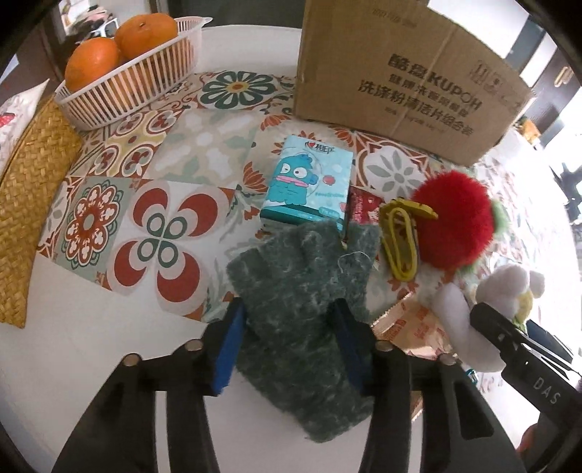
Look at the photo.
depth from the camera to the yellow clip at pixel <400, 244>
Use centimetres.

15.0 cm.

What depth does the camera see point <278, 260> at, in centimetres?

11.1 cm.

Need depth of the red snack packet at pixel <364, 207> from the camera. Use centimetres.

14.8 cm.

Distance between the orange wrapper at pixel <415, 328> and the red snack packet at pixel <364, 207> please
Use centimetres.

8.8 cm.

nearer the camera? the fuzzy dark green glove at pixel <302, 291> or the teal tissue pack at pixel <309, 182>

The fuzzy dark green glove.

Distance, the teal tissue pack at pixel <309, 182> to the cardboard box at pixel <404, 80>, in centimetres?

12.7 cm.

